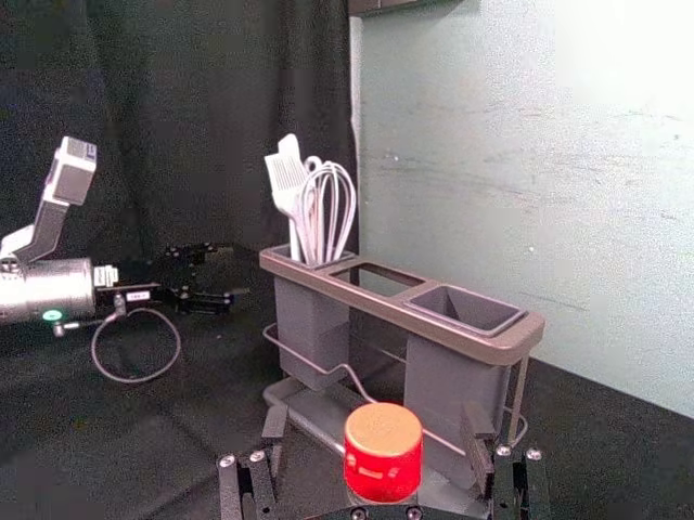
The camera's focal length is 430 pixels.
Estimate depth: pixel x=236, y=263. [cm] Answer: 80.9 cm
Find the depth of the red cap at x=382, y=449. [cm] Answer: 14.3 cm
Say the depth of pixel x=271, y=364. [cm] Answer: 49.8 cm
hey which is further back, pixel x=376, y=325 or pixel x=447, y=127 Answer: Pixel x=447, y=127
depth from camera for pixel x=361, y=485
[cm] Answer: 14.8 cm
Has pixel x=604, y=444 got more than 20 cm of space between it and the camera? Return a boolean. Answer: True
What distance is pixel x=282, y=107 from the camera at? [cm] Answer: 89.2 cm
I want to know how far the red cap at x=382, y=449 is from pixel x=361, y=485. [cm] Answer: 1.7 cm
